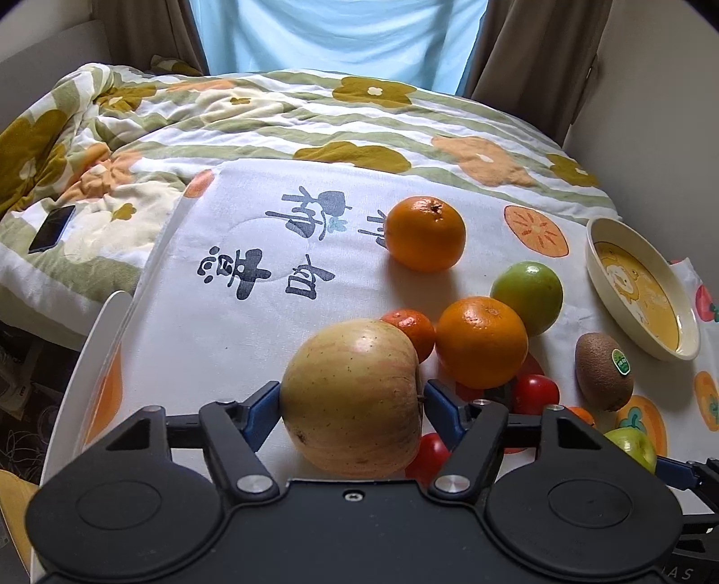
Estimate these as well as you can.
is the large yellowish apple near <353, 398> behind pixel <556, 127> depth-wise no
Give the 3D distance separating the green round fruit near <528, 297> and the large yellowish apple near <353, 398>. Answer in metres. 0.148 m
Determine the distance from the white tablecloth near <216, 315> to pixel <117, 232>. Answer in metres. 0.447 m
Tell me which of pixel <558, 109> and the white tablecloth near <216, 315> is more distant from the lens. pixel <558, 109>
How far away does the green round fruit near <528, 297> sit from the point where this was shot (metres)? 0.200 m
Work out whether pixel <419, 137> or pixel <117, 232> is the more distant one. pixel <419, 137>
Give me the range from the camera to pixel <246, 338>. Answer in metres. 0.200 m
